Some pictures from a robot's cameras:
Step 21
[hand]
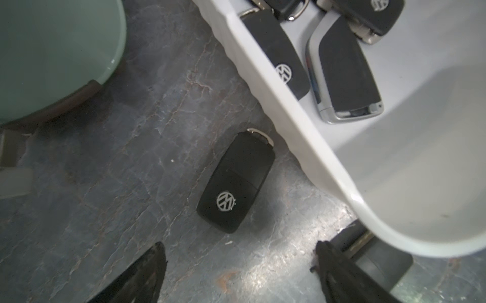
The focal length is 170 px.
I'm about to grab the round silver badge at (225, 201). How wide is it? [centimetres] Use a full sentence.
The real width of the round silver badge at (225, 201) is roughly 1.2 centimetres.
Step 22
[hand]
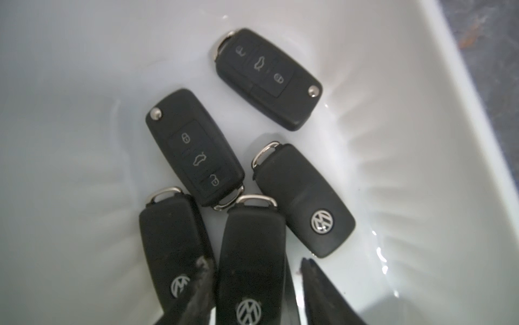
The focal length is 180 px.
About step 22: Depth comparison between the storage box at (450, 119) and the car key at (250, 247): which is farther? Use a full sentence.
For the storage box at (450, 119) versus the car key at (250, 247), the deeper object is the car key.
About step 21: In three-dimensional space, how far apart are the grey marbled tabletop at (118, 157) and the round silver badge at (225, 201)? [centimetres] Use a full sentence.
The distance of the grey marbled tabletop at (118, 157) from the round silver badge at (225, 201) is about 8.7 centimetres.
